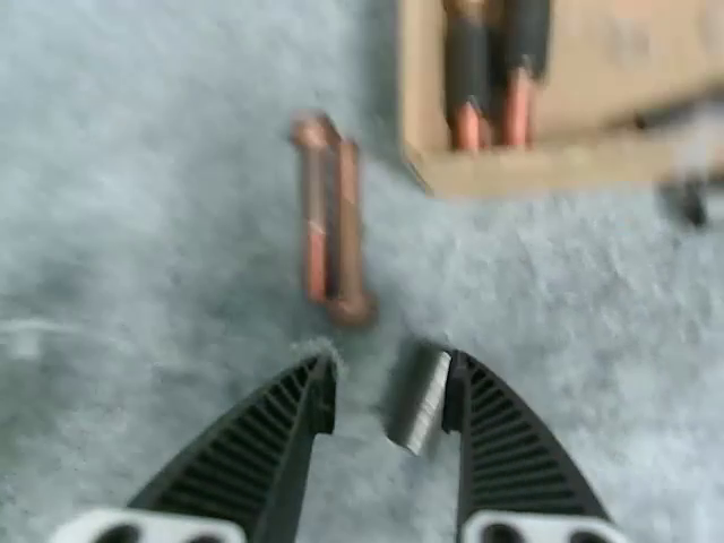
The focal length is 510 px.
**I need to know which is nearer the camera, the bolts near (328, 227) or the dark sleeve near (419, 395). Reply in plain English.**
Should be the dark sleeve.

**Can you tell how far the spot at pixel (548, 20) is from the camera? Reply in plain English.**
Depth: 0.175 metres.

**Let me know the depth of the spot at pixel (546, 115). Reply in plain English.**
Roughly 0.182 metres from the viewpoint.

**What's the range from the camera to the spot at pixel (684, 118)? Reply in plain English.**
The depth is 0.159 metres.

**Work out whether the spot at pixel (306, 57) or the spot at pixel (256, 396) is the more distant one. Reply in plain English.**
I think the spot at pixel (306, 57).

